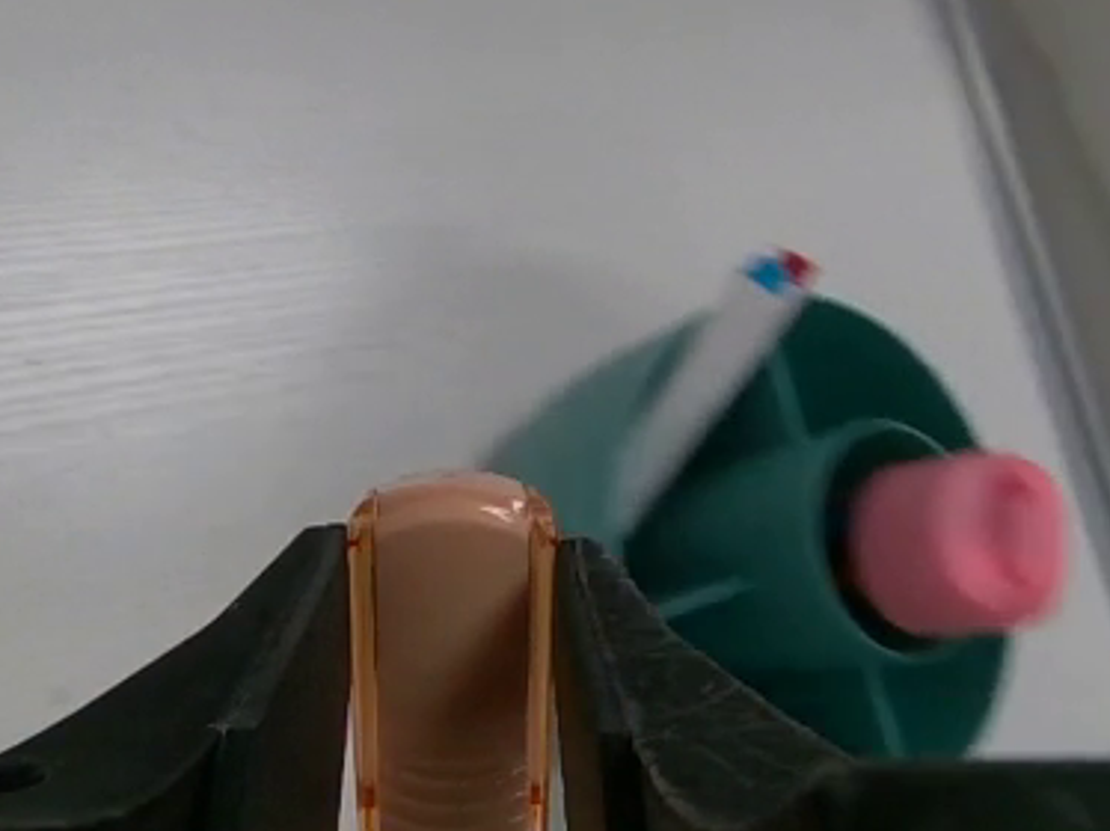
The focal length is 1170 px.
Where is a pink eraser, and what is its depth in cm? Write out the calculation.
Position in the image: (957, 538)
Edge pixels: (848, 554), (1067, 533)
Size in the image = √((1067 - 848)² + (554 - 533)²) = 220 px
Real size ≈ 4.9 cm
Distance from the camera = focal length · real size / size in the image = 1170 · 4.9 / 220 = 26.1 cm
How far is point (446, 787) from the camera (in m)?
0.13
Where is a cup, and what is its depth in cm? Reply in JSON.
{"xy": [790, 479], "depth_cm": 29.9}
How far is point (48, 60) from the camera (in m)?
0.34
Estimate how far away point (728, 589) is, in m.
0.30
